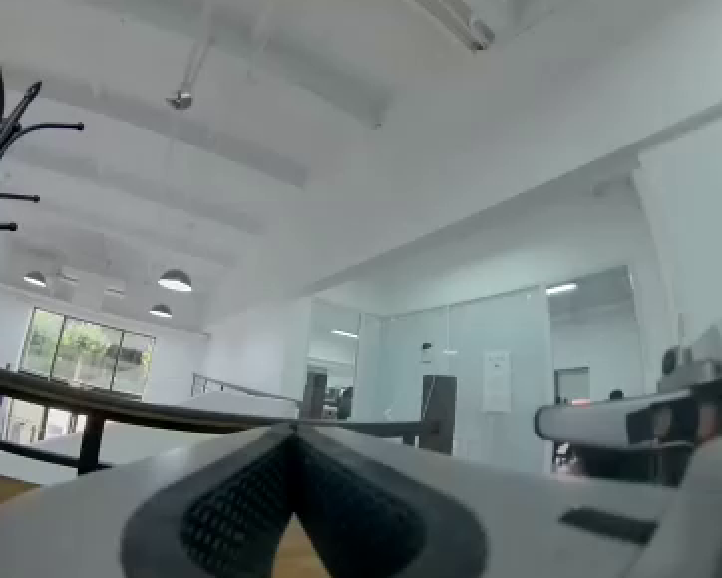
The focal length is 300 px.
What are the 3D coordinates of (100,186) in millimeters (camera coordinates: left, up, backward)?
(3798, 1571, -3275)

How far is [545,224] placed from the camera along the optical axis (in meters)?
3.334

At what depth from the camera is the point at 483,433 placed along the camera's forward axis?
3.353 m

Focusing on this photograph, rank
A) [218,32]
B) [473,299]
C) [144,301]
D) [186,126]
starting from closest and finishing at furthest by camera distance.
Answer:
1. [218,32]
2. [186,126]
3. [473,299]
4. [144,301]

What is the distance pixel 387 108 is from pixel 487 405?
341.2cm

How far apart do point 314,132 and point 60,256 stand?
613.7cm

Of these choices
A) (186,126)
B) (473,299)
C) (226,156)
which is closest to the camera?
(186,126)

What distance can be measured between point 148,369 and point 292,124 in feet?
18.518

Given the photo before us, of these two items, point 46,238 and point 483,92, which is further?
point 46,238

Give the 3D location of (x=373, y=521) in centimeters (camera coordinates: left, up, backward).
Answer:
(-0.6, -5.9, -6.8)

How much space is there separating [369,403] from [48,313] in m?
6.794

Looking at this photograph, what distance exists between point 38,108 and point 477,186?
480.6cm

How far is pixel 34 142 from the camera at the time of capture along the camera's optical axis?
7.803ft

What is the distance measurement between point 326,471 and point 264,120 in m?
3.609

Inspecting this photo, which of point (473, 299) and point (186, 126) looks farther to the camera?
point (473, 299)

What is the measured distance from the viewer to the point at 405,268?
15.628 ft

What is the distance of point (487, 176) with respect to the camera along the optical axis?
5.671 ft

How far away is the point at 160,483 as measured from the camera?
53 millimetres

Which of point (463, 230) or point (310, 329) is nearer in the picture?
point (463, 230)

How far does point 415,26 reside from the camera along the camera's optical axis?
6.635 ft

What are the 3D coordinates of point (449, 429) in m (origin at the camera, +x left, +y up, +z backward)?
(-0.547, -0.822, -1.736)

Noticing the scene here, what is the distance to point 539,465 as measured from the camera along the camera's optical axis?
278.7 cm

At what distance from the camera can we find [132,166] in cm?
326.9
